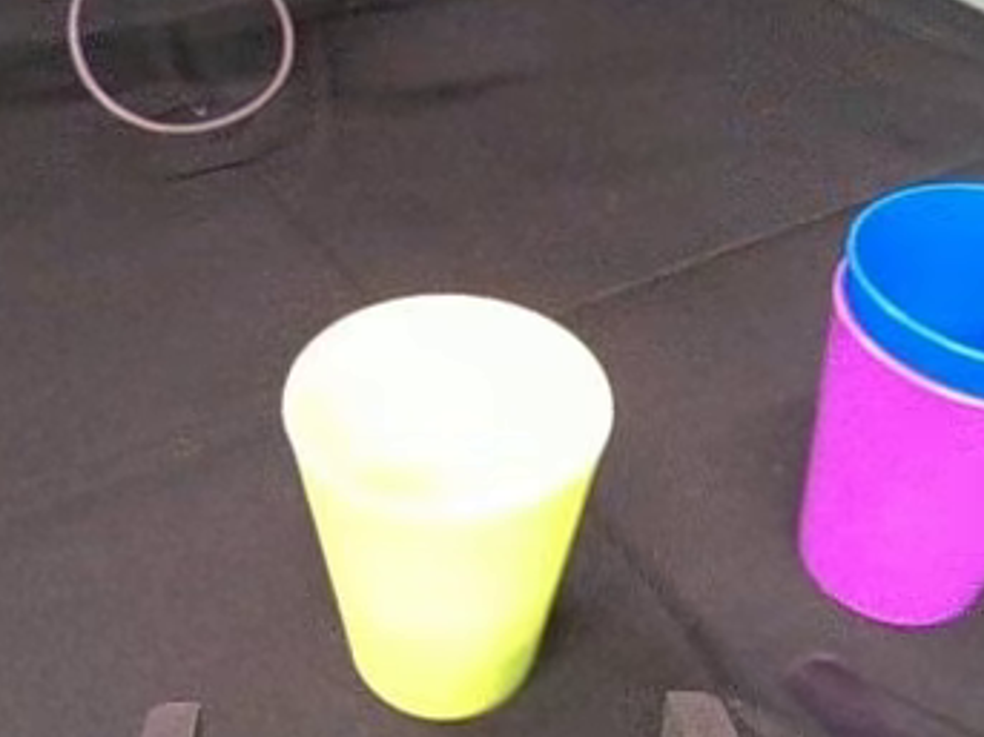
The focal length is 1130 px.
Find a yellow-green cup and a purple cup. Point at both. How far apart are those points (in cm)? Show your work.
Yellow-green cup: pixel (448, 420), depth ≈ 25.1 cm
Purple cup: pixel (933, 480), depth ≈ 23.4 cm
Difference across the image ≈ 10.0 cm
Depth difference = 25.1 − 23.4 = 1.7 cm
Total distance = √(difference across the image² + depth difference²) = √(10.0² + 1.7²) = 10.1 cm
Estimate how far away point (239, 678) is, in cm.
27.0
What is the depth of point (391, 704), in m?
0.263
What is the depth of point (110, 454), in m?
0.328
